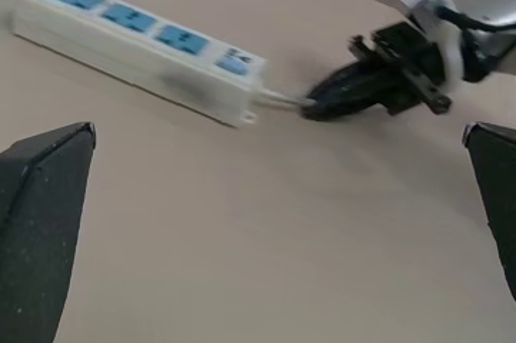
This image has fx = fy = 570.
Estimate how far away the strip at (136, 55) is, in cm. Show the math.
Physical size ≈ 5.4 cm
Endpoints: (126, 82), (154, 14)
Size in the image = √((154 − 126)² + (82 − 14)²) = 74 px
Distance = focal length × physical size / size in the image = 570 × 5.4 / 74 = 41.6 cm
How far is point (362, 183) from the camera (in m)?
0.38
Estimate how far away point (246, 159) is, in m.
0.36
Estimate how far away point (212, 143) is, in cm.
36.8
